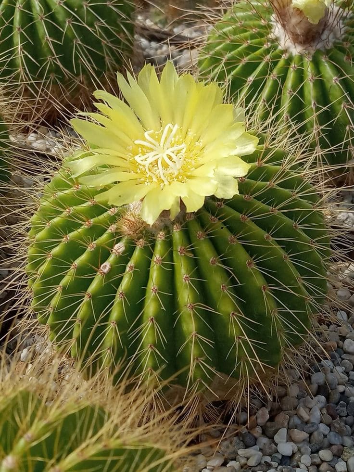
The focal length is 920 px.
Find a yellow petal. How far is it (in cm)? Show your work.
Position in the image: (95, 162)
Edge pixels: (68, 166), (127, 160)
Apparent size = sqrt((127 - 68)^2 + (166 - 160)^2) = 59 px
True size ≈ 2.6 cm
Depth = focal length * true size / apparent size = 920 * 2.6 / 59 = 40.5 cm
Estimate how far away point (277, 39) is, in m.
0.54
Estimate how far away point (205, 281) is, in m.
0.40
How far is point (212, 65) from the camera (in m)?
0.56
